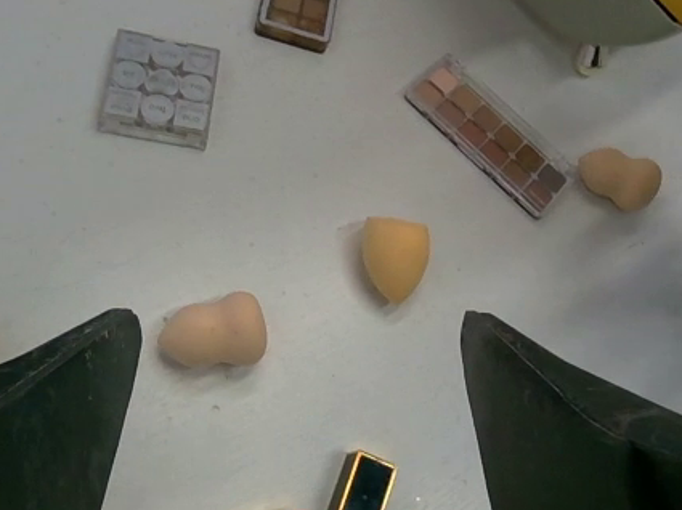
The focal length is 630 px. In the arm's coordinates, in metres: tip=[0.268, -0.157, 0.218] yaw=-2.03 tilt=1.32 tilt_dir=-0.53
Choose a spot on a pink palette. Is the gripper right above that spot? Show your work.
Pink palette: pixel (488, 135)
Spot straight below the gripper: (203, 442)
Offset right in the picture ~ 0.183 m
Offset up in the picture ~ 0.219 m
Picture right, in the arm's axes = (cos(yaw), sin(yaw)) = (cos(-2.03), sin(-2.03)) = (-0.443, -0.896)
Picture up, in the arm's axes = (-sin(yaw), cos(yaw)) = (0.896, -0.443)
Move = offset right * picture right + offset up * picture up = 0.183 * (-0.443, -0.896) + 0.219 * (0.896, -0.443) = (0.115, -0.261) m
Target = tip + move = (0.268, -0.157) + (0.115, -0.261) = (0.383, -0.418) m
Length of the move = sqrt(0.115**2 + (-0.261)**2) = 0.285 m
Lined up (within 0.02 m)? 0.285 >= 0.02, so no
